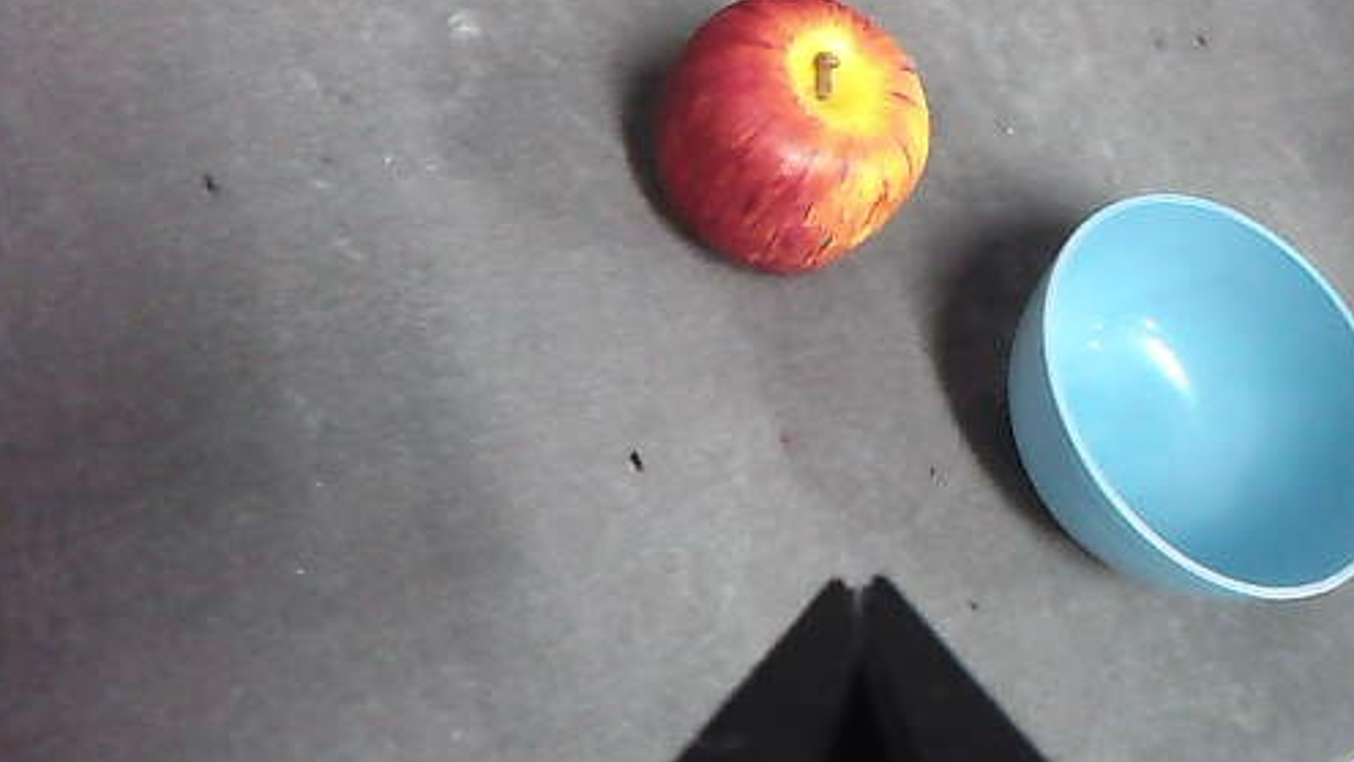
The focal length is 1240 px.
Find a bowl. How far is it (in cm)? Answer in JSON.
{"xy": [1202, 405], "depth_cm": 40.9}
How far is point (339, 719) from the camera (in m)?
0.273
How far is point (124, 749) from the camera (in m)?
0.254
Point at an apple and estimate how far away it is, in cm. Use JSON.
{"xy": [795, 127], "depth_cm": 32.0}
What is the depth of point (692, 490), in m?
0.331
